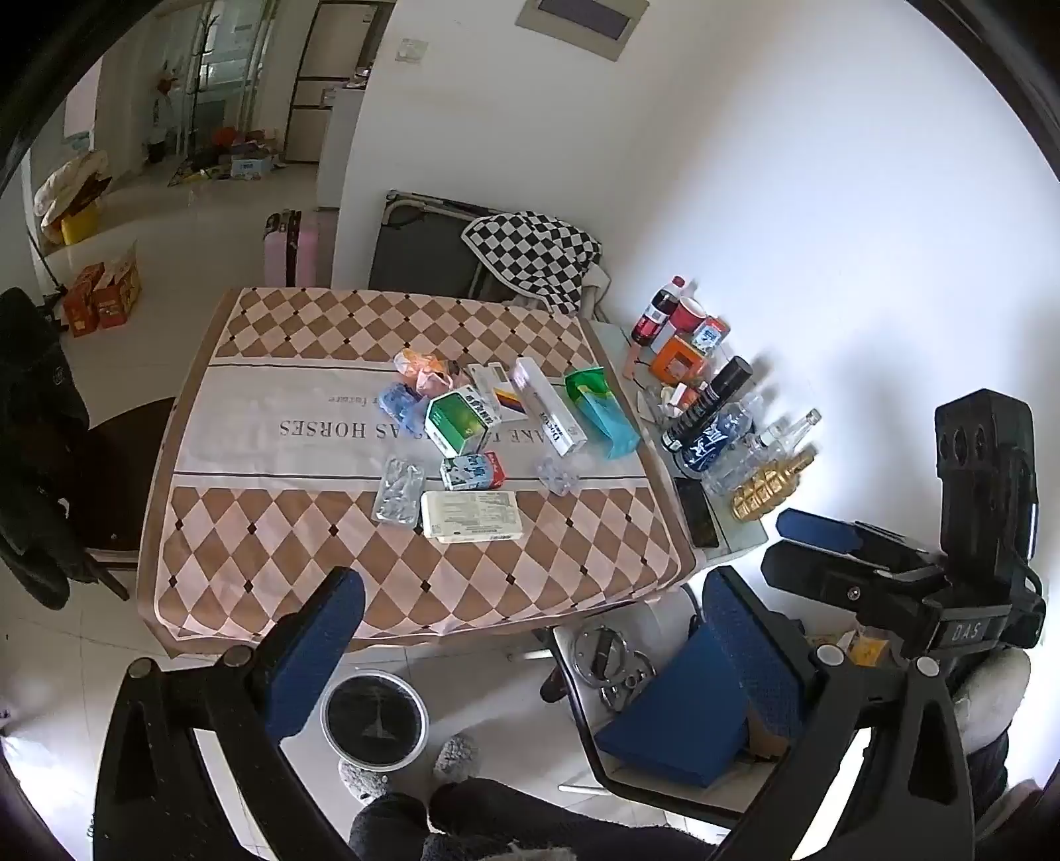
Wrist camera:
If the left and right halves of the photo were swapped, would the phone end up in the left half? Yes
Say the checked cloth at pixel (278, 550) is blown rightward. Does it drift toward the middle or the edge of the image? The middle
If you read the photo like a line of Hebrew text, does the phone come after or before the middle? Before
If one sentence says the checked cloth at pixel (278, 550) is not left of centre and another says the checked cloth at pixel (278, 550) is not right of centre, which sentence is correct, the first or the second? The second
